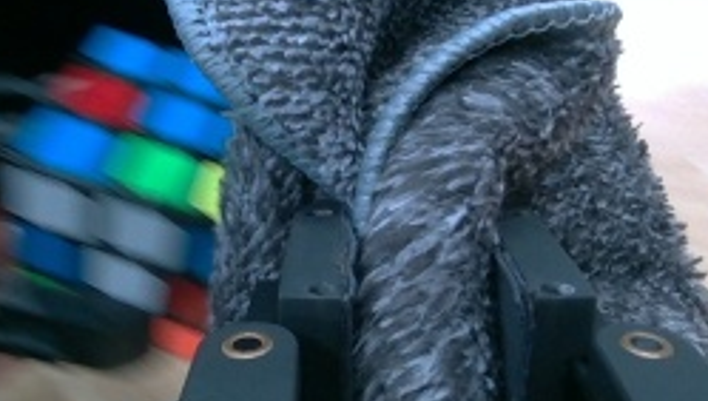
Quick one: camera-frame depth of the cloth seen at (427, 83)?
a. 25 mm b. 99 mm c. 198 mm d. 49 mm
b. 99 mm
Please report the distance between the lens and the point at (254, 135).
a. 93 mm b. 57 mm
a. 93 mm
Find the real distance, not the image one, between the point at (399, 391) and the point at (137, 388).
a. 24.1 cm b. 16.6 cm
a. 24.1 cm
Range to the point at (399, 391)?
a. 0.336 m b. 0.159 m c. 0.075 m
c. 0.075 m
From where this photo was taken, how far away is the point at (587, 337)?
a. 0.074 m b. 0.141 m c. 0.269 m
a. 0.074 m
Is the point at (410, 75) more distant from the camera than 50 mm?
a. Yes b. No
a. Yes
